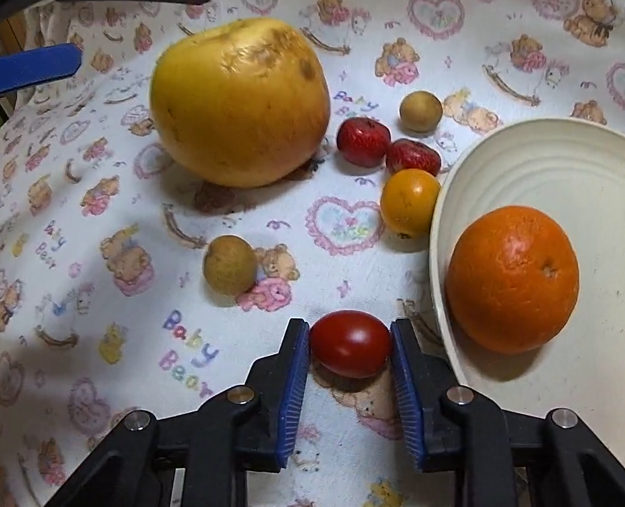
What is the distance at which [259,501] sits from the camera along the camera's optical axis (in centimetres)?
10.3

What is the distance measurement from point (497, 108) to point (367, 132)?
0.322ft

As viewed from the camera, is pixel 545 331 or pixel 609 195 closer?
pixel 545 331

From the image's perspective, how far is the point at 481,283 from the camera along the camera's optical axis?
0.312 ft

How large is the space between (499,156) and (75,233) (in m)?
0.241

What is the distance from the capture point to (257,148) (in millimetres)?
140

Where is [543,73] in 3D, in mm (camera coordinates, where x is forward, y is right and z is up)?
(158, 139, 111)

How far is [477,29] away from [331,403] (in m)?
0.215

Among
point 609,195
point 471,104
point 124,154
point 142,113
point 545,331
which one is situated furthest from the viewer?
point 142,113

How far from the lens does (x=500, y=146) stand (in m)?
0.144

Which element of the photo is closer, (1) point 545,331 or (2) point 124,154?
(1) point 545,331

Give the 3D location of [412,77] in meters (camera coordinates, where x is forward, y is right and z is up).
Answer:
(0.201, 0.064, 0.116)

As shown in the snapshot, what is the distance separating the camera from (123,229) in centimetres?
17.5

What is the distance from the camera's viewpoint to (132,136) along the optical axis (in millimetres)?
222

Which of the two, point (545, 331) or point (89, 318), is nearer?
point (545, 331)

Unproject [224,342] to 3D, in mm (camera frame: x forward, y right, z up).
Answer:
(136, -36, -36)

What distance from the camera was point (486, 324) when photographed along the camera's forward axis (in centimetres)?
9.5

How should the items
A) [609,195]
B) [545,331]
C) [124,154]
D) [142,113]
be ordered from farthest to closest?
[142,113]
[124,154]
[609,195]
[545,331]

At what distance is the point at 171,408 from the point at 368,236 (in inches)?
4.45

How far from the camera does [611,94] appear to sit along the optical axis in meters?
0.138

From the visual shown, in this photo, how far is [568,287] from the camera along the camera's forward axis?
0.088 meters

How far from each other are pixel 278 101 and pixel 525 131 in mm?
122

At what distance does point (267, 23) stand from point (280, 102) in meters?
0.042
